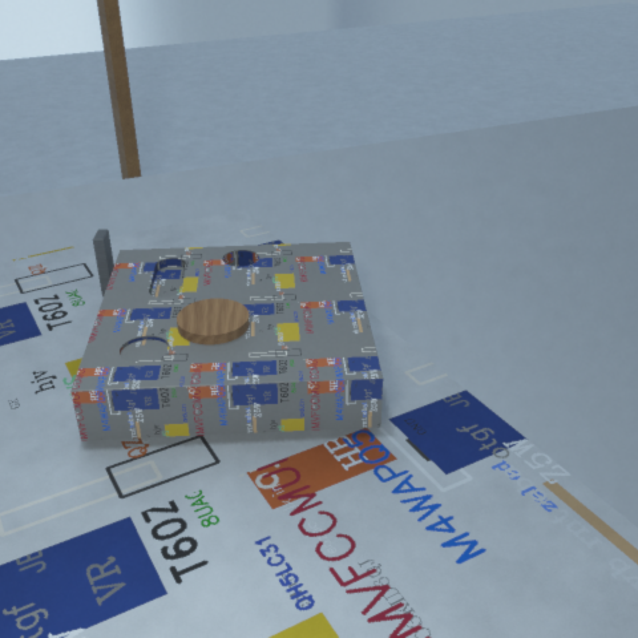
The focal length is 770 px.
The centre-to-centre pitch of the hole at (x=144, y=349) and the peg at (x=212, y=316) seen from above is 2 inches.
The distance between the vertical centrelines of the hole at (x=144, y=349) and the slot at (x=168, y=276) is 4 inches.
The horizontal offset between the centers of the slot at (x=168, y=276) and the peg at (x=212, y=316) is 4 inches.
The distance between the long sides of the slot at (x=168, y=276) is 1 inch.
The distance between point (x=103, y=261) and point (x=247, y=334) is 8 inches.
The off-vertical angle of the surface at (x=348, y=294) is 90 degrees.
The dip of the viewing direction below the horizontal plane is 31 degrees.
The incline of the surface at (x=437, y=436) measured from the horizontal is 0 degrees.
